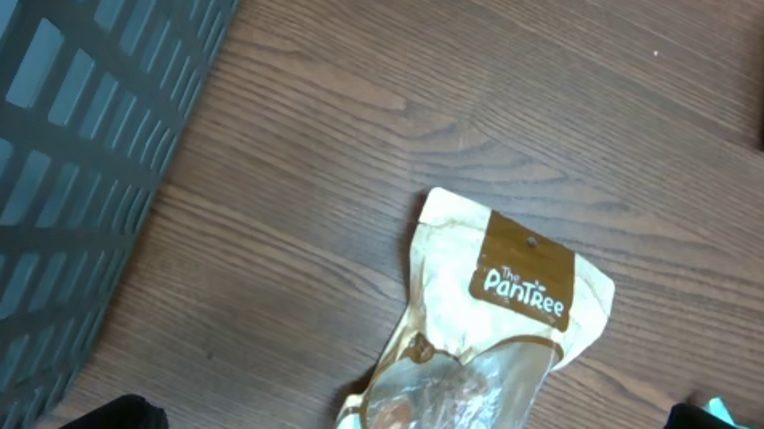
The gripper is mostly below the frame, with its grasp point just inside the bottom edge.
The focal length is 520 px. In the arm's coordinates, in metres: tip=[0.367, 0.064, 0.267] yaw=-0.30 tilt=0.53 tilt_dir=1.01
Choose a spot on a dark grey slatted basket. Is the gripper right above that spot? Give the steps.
Dark grey slatted basket: at (56, 48)
Where the gripper would land: (349, 310)
Error right in the picture ~ -0.102 m
Error up in the picture ~ 0.098 m
Picture right, in the arm's axes = (cos(yaw), sin(yaw)) = (cos(-0.30), sin(-0.30)) = (0.955, -0.296)
Picture up, in the arm's axes = (-sin(yaw), cos(yaw)) = (0.296, 0.955)
Move = error right * picture right + error up * picture up = -0.102 * (0.955, -0.296) + 0.098 * (0.296, 0.955) = (-0.068, 0.124) m
Goal = tip + move = (0.367, 0.064) + (-0.068, 0.124) = (0.299, 0.188) m
Distance to move = sqrt((-0.068)**2 + 0.124**2) = 0.141 m
Lined up (within 0.02 m)? 0.141 >= 0.02, so no
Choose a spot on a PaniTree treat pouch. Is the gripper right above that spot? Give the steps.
PaniTree treat pouch: at (511, 298)
Where the gripper would land: (349, 310)
Error right in the picture ~ 0.100 m
Error up in the picture ~ 0.012 m
Picture right, in the arm's axes = (cos(yaw), sin(yaw)) = (cos(-0.30), sin(-0.30)) = (0.955, -0.296)
Picture up, in the arm's axes = (-sin(yaw), cos(yaw)) = (0.296, 0.955)
Move = error right * picture right + error up * picture up = 0.100 * (0.955, -0.296) + 0.012 * (0.296, 0.955) = (0.099, -0.018) m
Goal = tip + move = (0.367, 0.064) + (0.099, -0.018) = (0.466, 0.046) m
Distance to move = sqrt(0.099**2 + (-0.018)**2) = 0.101 m
Lined up (within 0.02 m)? 0.101 >= 0.02, so no
